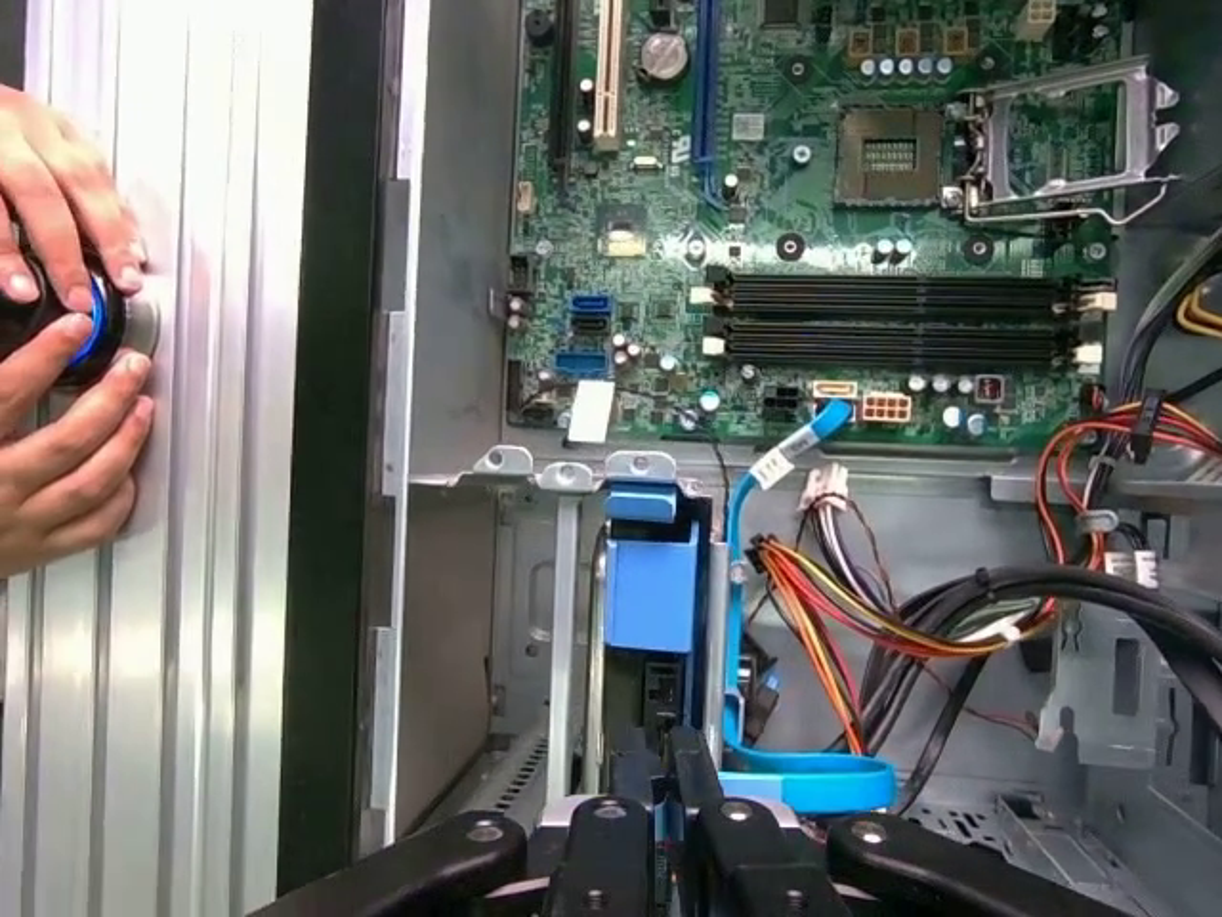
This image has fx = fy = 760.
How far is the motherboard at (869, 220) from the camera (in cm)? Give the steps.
Actual span ≈ 24.1 cm
Opposite edges: (515, 210), (1114, 227)
Span in the image = √((1114 − 515)² + (227 − 210)²) = 599 px
Distance from the camera = focal length × actual span ÷ span in the image = 760 × 24.1 ÷ 599 = 30.6 cm
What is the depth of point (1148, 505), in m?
0.259
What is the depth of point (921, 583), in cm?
31.5
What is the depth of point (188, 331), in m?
0.376
